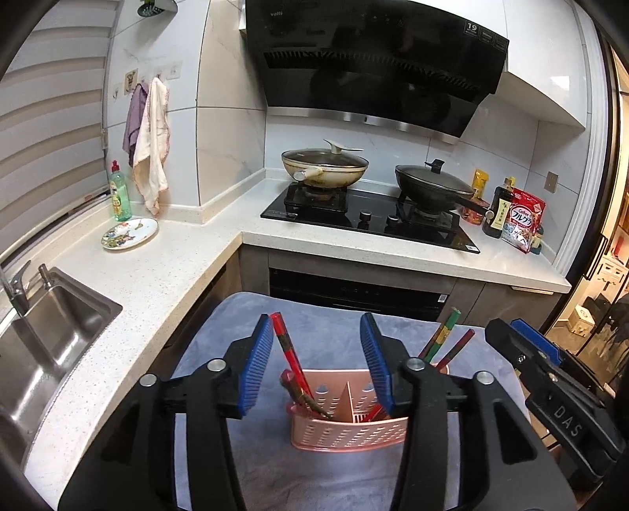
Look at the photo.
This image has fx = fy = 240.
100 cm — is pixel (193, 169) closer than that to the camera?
Yep.
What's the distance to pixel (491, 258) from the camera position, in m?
Approximately 0.683 m.
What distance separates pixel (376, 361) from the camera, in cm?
Approximately 8.9 cm.
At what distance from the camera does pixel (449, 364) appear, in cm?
Approximately 40.1 cm.
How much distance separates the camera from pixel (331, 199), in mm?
Approximately 895 mm.
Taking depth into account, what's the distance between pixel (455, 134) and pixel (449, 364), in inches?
Approximately 37.4 in.
